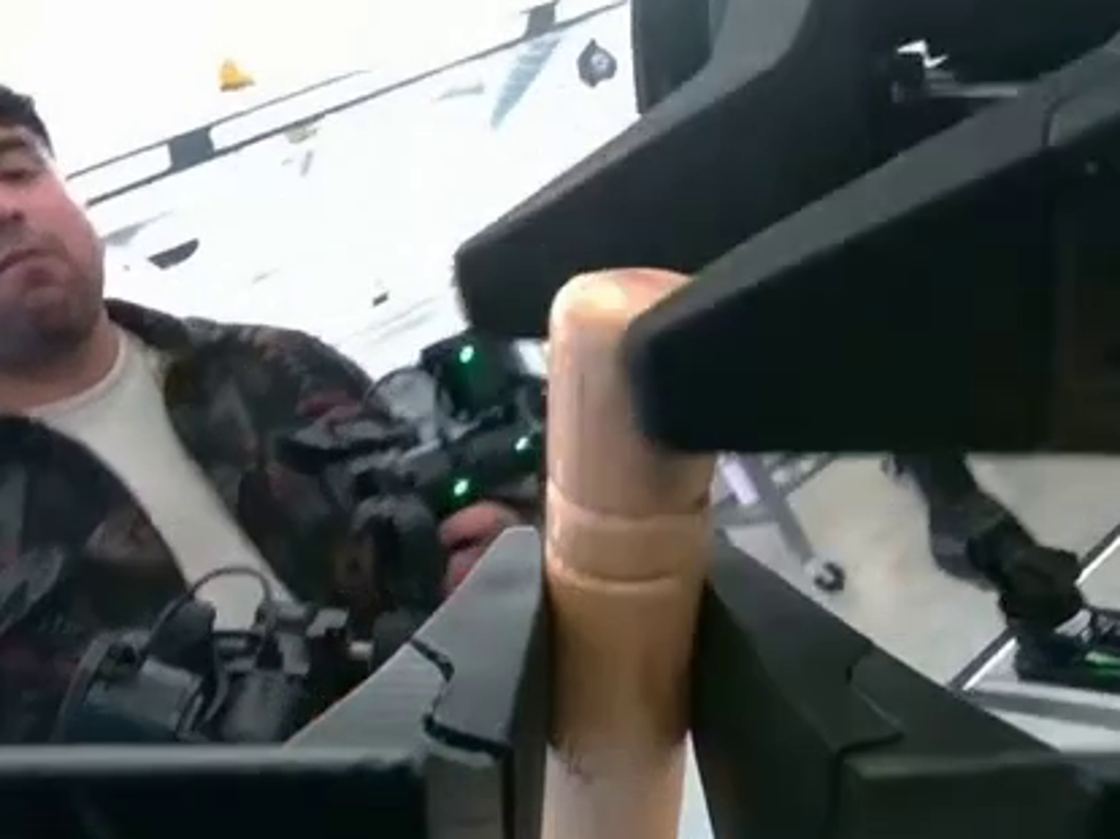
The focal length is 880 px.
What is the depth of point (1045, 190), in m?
0.077
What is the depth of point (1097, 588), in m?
2.609
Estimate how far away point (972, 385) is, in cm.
8.3
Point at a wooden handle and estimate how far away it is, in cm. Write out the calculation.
Position in the image: (610, 713)
Edges: (549, 590), (700, 592)
Span in the image = √((700 − 549)² + (592 − 590)²) = 151 px
Physical span ≈ 1.5 cm
Depth = focal length × physical span / span in the image = 880 × 1.5 / 151 = 8.7 cm
